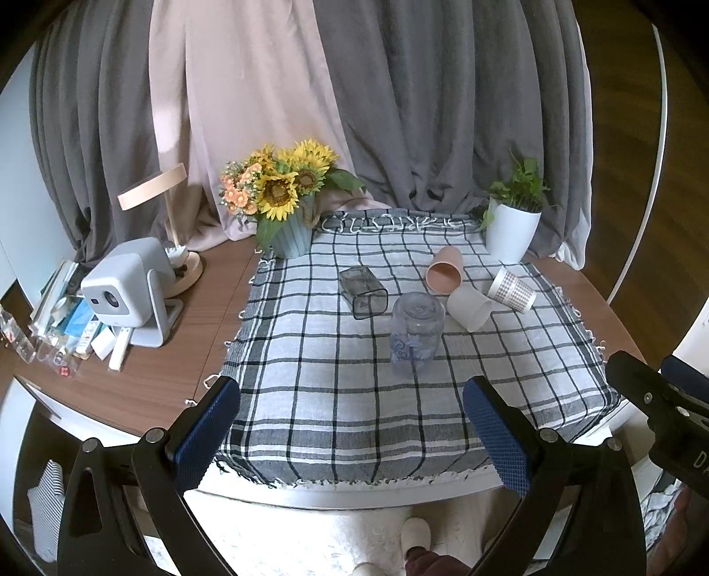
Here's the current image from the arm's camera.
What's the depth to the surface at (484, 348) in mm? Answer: 420mm
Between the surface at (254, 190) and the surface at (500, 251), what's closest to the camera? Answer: the surface at (254, 190)
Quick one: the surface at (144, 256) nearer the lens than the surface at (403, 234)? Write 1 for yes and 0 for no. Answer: 1
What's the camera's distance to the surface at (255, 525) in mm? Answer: 712mm
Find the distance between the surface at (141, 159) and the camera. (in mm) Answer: 555mm
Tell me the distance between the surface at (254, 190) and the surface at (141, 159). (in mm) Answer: 517mm
